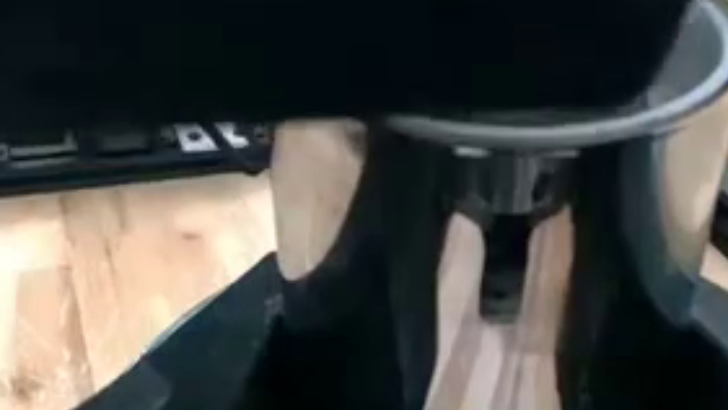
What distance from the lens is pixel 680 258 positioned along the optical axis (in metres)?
0.074

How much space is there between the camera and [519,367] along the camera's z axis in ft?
0.241

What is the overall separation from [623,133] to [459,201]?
0.045ft

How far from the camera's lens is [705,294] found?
87 millimetres

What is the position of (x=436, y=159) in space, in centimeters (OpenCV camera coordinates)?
(0.6, -0.4, 6.4)

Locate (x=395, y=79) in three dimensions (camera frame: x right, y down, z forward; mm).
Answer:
(2, -9, 61)

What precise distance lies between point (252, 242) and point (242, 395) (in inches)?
16.54

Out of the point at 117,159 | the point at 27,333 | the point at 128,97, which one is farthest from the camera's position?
the point at 117,159

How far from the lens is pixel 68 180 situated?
1.651 ft

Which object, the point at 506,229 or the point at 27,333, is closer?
the point at 506,229

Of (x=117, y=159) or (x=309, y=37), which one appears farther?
(x=117, y=159)

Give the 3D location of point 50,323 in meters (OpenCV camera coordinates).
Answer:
(-0.153, 0.057, 0.418)

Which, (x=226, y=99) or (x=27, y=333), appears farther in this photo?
(x=27, y=333)

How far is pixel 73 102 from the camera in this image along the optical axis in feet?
0.179

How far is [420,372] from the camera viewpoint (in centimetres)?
7.5

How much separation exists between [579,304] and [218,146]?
1.585 feet

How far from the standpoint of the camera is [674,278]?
0.075m

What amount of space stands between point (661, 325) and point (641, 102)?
0.076 ft

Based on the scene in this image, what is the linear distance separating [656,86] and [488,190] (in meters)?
0.016

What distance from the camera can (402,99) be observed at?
0.062 meters

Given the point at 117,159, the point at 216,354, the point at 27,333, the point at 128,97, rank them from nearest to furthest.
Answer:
the point at 128,97, the point at 216,354, the point at 27,333, the point at 117,159

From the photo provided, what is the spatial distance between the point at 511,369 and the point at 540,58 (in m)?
0.028

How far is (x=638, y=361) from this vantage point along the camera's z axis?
0.254 feet
